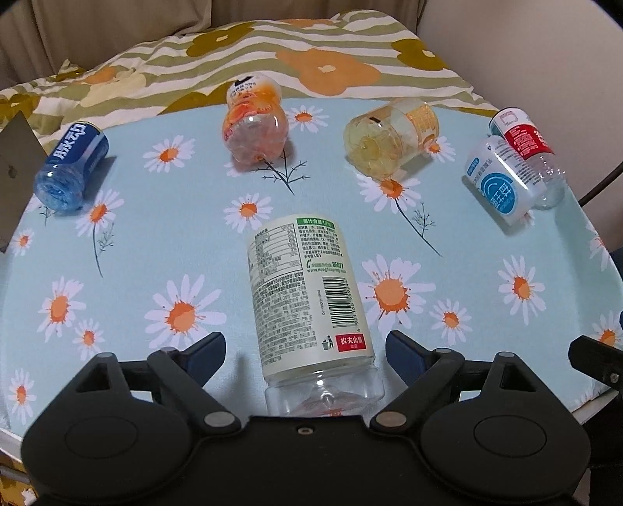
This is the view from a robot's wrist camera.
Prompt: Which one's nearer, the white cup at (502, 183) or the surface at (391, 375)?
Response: The surface at (391, 375) is the nearer one.

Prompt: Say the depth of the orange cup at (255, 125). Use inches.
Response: 8.5 inches or so.

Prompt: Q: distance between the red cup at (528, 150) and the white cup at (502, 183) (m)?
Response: Around 0.092 metres, point to point.

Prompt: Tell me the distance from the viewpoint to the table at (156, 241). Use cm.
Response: Around 22.1 centimetres.

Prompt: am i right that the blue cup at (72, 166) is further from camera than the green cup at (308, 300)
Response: Yes

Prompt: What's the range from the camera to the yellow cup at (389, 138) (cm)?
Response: It's roughly 20.9 centimetres from the lens.

